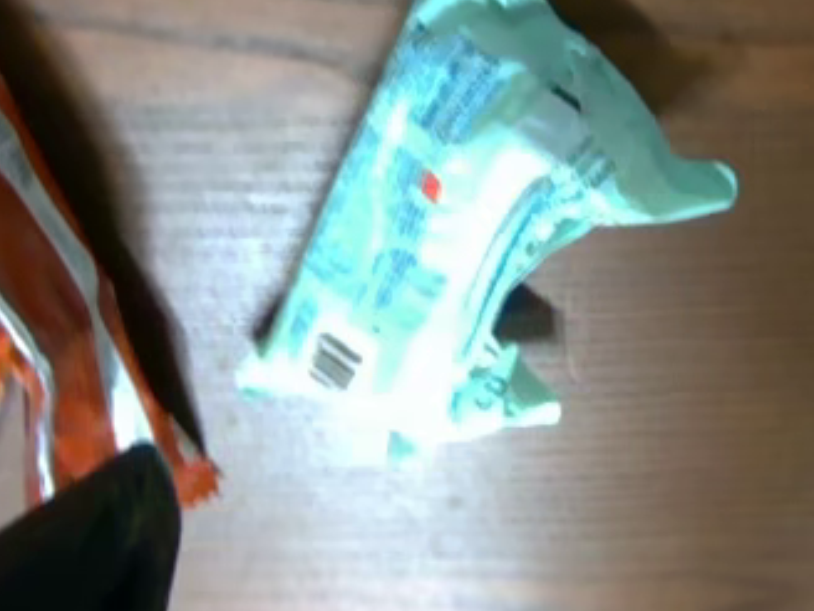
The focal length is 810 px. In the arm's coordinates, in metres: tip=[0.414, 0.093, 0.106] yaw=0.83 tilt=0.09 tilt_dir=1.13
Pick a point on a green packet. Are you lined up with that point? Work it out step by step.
Green packet: pixel (507, 155)
Spot straight below the gripper: (472, 222)
Offset right in the image ≈ 0.008 m
Offset up in the image ≈ 0.015 m
Image right, in the arm's axes = (cos(yaw), sin(yaw)) = (cos(0.83), sin(0.83)) = (0.675, 0.738)
Image up, in the arm's axes = (-sin(yaw), cos(yaw)) = (-0.738, 0.675)
Move = offset right × image right + offset up × image up = 0.008 × (0.675, 0.738) + 0.015 × (-0.738, 0.675) = (-0.006, 0.016) m
Target = tip + move = (0.414, 0.093) + (-0.006, 0.016) = (0.408, 0.109) m
Distance to move = √((-0.006)² + 0.016²) = 0.017 m
Lined up (within 0.02 m)? 0.017 < 0.02, so yes
